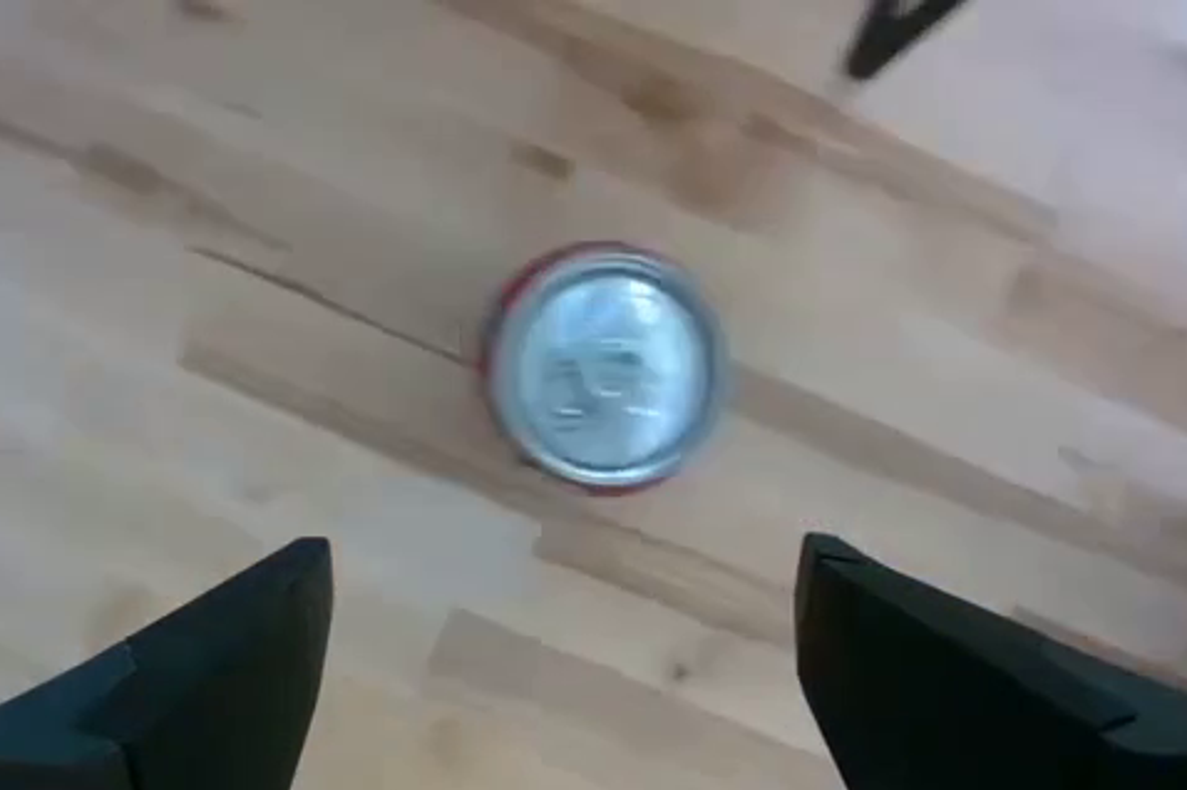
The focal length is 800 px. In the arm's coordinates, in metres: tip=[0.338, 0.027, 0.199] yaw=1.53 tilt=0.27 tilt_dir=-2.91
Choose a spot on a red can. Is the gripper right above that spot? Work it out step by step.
Red can: pixel (604, 366)
Going straight down, the gripper lands at: (565, 486)
Error right in the image ~ 0.010 m
Error up in the image ~ 0.029 m
Image right, in the arm's axes = (cos(yaw), sin(yaw)) = (cos(1.53), sin(1.53)) = (0.041, 0.999)
Image up, in the arm's axes = (-sin(yaw), cos(yaw)) = (-0.999, 0.041)
Move = error right * image right + error up * image up = 0.010 * (0.041, 0.999) + 0.029 * (-0.999, 0.041) = (-0.029, 0.011) m
Target = tip + move = (0.338, 0.027) + (-0.029, 0.011) = (0.309, 0.038) m
Distance to move = sqrt((-0.029)**2 + 0.011**2) = 0.031 m
Lined up (within 0.02 m)? 0.031 >= 0.02, so no
